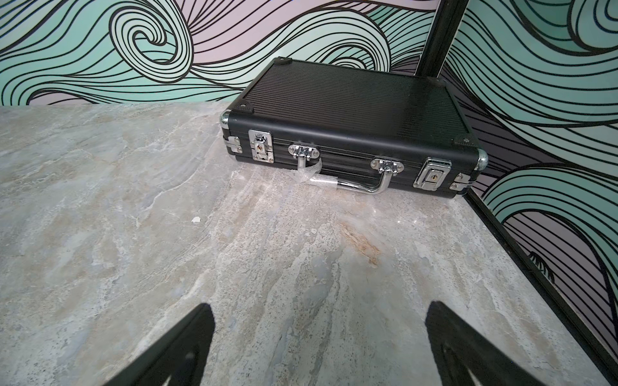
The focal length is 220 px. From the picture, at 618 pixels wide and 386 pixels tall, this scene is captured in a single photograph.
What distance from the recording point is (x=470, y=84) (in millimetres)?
355

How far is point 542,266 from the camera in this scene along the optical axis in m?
0.274

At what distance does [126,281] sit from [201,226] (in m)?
0.068

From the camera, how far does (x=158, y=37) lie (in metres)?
0.350

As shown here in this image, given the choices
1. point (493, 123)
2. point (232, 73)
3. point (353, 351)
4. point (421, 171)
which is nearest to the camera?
point (353, 351)

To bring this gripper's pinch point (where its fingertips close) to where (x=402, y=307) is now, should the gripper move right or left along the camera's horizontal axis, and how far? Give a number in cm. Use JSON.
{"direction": "right", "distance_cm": 7.7}

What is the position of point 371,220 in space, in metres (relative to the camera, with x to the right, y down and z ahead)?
(0.067, 0.030, 0.245)

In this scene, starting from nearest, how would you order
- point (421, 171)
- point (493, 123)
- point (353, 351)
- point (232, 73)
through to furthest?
point (353, 351), point (421, 171), point (493, 123), point (232, 73)

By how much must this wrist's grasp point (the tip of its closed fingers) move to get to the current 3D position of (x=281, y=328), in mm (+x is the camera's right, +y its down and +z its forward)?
(-24, 47, 71)

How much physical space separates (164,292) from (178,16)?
38.5 centimetres

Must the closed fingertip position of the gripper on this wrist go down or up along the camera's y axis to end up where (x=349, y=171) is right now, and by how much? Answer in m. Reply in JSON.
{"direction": "up", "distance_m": 0.074}

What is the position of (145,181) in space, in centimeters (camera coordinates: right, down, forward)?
(-19.1, -1.0, 24.7)

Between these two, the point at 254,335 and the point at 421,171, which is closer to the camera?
the point at 254,335

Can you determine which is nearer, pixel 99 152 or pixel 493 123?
pixel 99 152

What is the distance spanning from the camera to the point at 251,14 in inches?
14.07

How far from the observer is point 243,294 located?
0.589 feet

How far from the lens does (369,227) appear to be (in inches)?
9.35

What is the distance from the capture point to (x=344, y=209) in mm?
250

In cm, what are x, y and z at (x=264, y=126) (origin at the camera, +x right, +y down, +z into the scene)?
(-5.6, -7.0, 25.0)

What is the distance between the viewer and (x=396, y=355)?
0.163 meters

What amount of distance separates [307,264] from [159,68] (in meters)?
0.406

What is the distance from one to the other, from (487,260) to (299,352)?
0.685 feet

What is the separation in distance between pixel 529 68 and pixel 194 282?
438 mm

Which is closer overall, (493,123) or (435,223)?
(435,223)

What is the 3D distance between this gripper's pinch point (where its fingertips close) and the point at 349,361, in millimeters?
93

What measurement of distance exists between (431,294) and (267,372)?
5.89 inches

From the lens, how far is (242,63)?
15.52 inches
